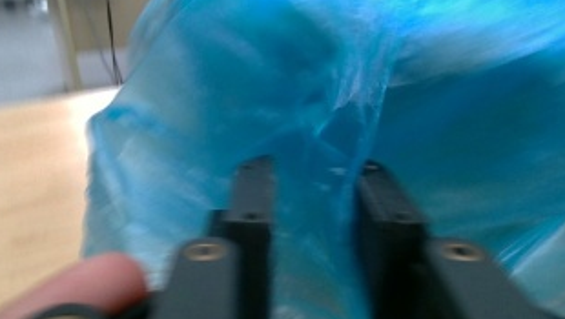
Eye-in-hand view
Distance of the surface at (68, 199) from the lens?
around 32.3 centimetres
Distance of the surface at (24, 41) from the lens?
around 247.4 centimetres
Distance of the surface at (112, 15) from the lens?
around 147.2 centimetres
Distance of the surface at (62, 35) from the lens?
around 149.0 centimetres
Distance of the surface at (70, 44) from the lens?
around 149.1 centimetres
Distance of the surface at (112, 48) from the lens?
around 152.7 centimetres
